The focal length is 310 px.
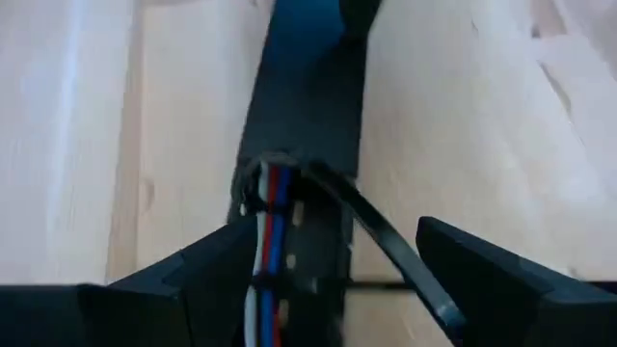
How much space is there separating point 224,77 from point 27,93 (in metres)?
0.130

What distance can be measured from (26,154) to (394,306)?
22.7 cm

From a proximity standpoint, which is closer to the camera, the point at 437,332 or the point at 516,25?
the point at 437,332

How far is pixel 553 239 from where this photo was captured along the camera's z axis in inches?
6.48

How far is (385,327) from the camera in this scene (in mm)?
146

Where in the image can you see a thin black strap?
(387, 240)

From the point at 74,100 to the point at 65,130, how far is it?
0.023m

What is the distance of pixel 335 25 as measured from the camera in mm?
152

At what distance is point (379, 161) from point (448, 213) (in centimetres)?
4.8

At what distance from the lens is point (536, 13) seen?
0.774 ft

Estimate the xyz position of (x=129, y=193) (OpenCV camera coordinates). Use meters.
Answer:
(-0.102, 0.009, 0.174)

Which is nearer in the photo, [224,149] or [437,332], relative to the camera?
[437,332]

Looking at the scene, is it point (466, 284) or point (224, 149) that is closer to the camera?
point (466, 284)

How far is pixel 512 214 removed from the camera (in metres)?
0.170

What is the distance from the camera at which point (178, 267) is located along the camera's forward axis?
0.220ft

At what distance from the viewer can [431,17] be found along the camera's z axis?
235 mm

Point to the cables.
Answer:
(272, 217)

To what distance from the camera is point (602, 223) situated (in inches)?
6.62

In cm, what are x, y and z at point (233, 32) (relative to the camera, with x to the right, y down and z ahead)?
(-5.7, -10.6, 22.8)
